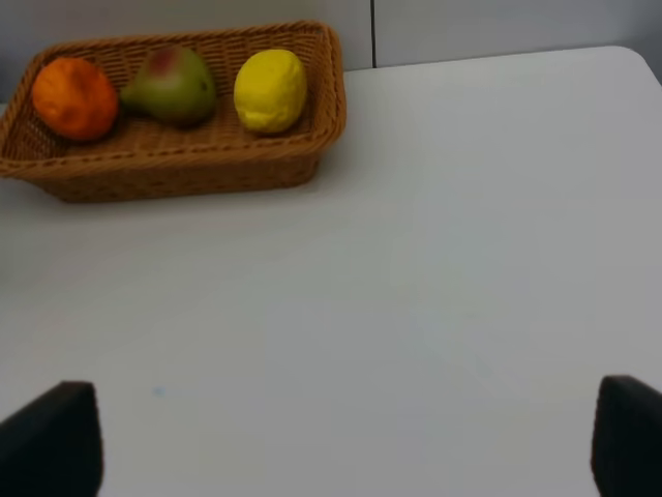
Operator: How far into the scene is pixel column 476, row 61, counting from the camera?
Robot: 26.1 inches
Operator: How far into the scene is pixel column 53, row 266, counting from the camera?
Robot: 20.3 inches
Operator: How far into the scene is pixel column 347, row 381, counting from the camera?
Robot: 16.5 inches
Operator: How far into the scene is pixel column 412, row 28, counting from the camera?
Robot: 25.2 inches
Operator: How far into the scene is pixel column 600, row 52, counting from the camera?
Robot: 25.8 inches
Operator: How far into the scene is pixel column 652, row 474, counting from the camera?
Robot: 3.9 inches
